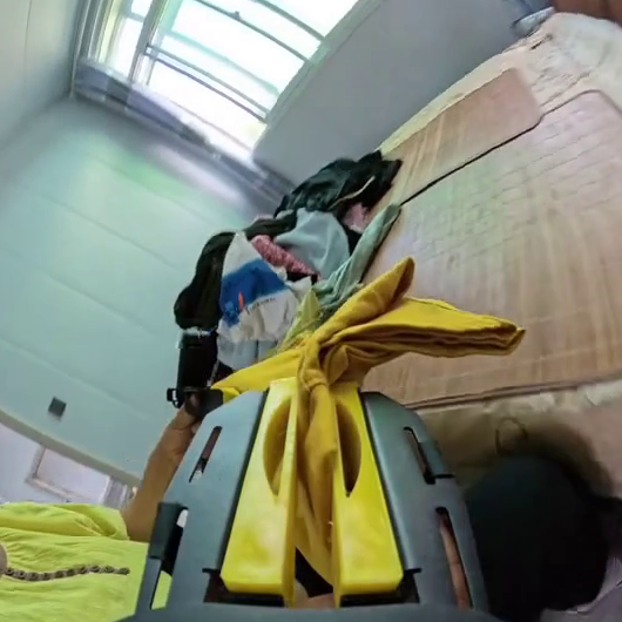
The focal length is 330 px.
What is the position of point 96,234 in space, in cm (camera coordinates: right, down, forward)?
(-180.7, -74.5, 248.9)

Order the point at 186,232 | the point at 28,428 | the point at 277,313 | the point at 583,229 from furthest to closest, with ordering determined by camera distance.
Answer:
the point at 186,232 → the point at 28,428 → the point at 277,313 → the point at 583,229

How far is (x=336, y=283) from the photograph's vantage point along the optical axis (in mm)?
1091

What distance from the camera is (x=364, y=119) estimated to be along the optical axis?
253.7 centimetres

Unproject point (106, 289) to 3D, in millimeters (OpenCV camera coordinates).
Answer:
(-1652, -250, 2406)

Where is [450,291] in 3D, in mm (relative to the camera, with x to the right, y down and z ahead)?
(311, -53, 709)

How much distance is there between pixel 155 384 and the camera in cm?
238.8

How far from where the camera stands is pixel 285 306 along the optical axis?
121.0 cm

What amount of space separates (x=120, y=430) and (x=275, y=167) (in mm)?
2794

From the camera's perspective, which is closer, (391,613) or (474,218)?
(391,613)

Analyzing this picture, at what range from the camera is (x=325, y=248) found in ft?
4.103

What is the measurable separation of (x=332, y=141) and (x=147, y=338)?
2305 mm

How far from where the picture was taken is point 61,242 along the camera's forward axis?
7.535 feet

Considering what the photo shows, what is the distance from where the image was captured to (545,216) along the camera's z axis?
584 mm

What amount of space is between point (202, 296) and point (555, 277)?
124.0cm

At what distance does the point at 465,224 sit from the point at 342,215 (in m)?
0.692

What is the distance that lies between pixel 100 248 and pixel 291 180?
6.304 ft

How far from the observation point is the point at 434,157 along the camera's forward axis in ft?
3.977

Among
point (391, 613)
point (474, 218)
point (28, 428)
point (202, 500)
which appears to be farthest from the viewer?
point (28, 428)

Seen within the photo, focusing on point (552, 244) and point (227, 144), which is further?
point (227, 144)

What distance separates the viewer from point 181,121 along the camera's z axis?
2.901 metres

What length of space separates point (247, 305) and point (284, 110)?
7.529 ft

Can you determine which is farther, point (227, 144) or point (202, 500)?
point (227, 144)
